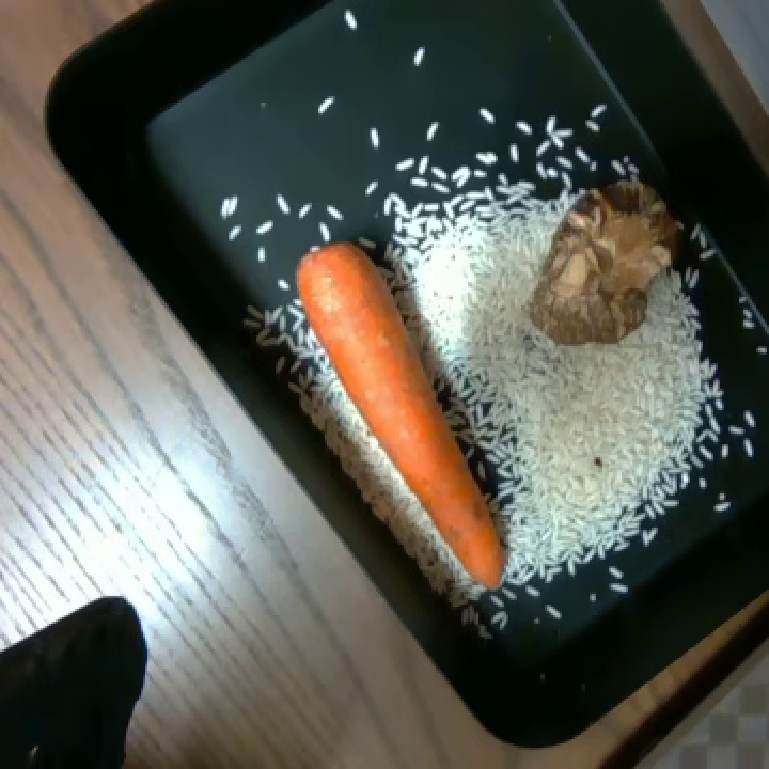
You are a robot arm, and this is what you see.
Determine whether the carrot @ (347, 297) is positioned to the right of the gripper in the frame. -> No
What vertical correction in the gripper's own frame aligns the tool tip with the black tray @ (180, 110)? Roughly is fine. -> It's 5 cm up in the gripper's frame.
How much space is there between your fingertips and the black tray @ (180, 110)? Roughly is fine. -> 22 cm.
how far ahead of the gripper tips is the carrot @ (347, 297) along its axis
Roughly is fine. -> About 14 cm, forward only.
